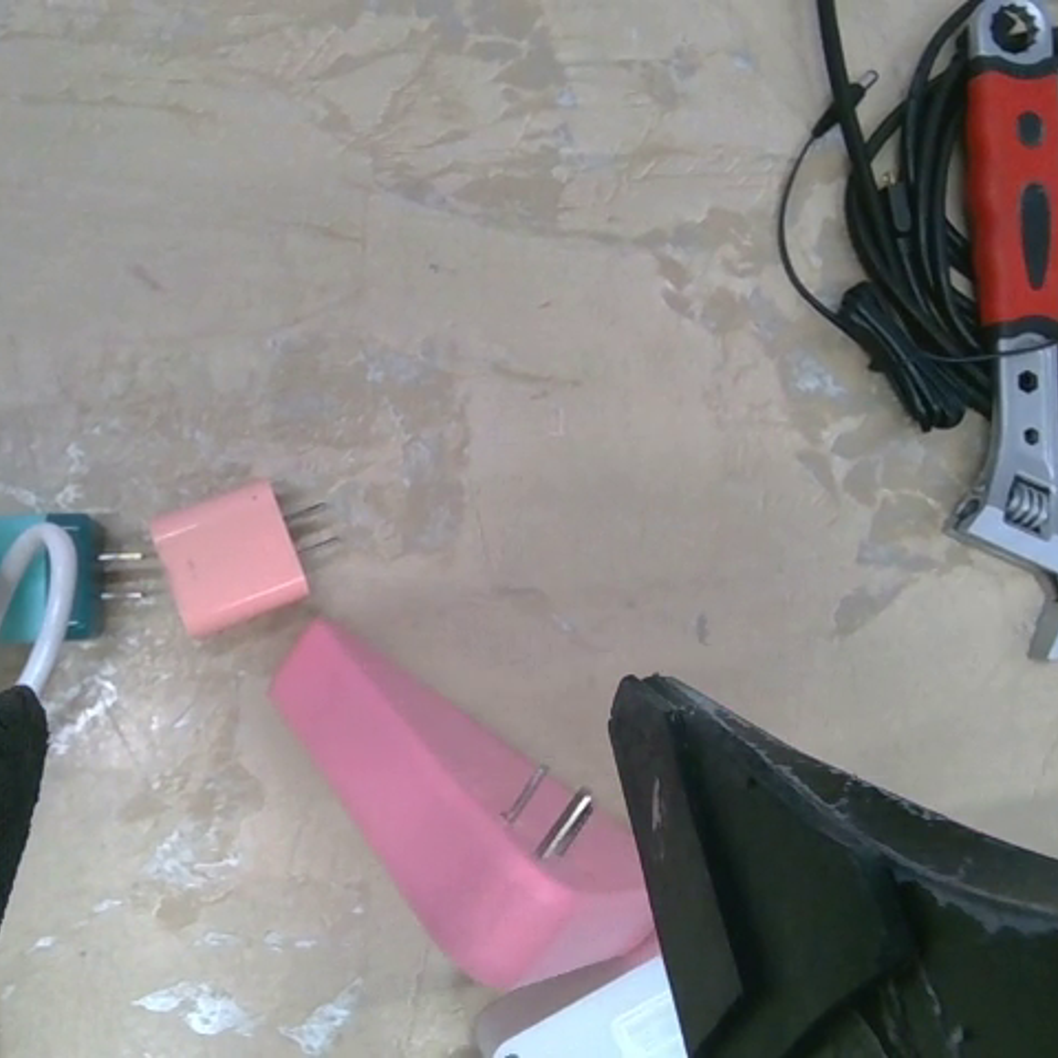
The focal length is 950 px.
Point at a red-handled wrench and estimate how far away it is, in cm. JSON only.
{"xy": [1015, 155], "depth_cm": 35.4}
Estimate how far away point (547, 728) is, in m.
0.34
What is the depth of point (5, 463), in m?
0.33
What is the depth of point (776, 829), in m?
0.10
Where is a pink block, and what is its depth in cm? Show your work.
Position in the image: (221, 541)
Endpoints: (167, 581), (290, 536)
Size in the image = sqrt((290 - 167)^2 + (581 - 536)^2) = 131 px
True size ≈ 4.1 cm
Depth = focal length * true size / size in the image = 950 * 4.1 / 131 = 29.7 cm
